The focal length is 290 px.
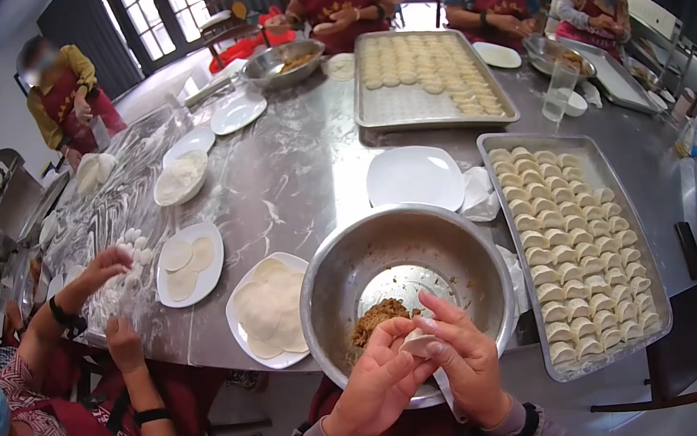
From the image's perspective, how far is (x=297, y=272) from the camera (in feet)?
1.564

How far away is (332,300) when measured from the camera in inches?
16.23

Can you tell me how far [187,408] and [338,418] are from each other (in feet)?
1.412

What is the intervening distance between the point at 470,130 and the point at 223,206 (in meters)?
0.588

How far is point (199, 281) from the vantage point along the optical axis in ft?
1.640

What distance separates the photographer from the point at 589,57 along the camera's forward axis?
74.8cm

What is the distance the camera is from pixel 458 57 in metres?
0.769

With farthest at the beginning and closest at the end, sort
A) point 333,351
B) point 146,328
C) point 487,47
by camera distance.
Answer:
point 487,47, point 146,328, point 333,351

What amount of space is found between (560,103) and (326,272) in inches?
28.08

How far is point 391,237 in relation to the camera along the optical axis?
18.36 inches

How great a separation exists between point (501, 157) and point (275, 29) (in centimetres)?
79.1

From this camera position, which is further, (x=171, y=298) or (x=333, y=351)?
(x=171, y=298)

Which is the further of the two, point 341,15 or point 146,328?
point 341,15

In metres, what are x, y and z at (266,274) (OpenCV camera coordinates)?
(-0.144, 0.095, 0.482)

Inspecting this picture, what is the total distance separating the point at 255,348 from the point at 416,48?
93.3 cm

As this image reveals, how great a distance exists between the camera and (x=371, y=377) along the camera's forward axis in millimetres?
224

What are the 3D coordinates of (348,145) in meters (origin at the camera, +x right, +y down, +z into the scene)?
(-0.001, -0.164, 0.646)

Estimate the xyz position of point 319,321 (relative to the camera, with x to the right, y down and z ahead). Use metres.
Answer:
(-0.041, 0.139, 0.377)

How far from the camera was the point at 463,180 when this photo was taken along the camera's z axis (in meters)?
0.514

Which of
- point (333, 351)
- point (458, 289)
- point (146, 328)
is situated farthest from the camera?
point (146, 328)

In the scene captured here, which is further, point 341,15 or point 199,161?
point 341,15

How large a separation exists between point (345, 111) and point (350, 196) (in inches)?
11.33

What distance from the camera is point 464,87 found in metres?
0.674
